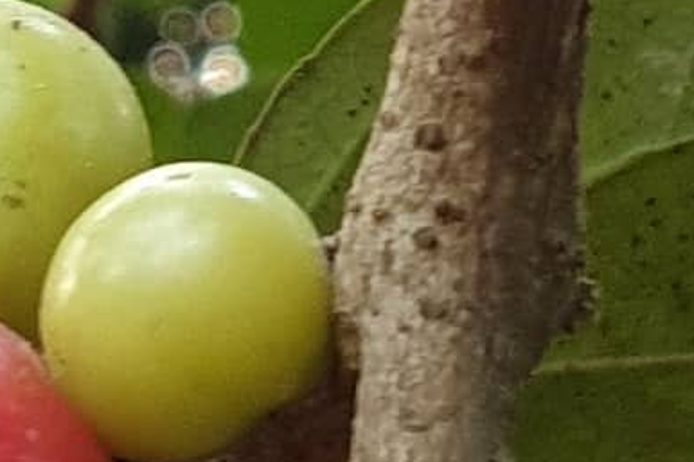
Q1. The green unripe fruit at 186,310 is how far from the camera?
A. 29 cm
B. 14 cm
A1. B

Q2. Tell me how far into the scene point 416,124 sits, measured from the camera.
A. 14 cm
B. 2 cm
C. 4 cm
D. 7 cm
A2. A

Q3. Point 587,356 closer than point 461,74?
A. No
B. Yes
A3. A

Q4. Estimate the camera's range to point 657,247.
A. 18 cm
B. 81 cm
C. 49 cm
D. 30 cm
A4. A

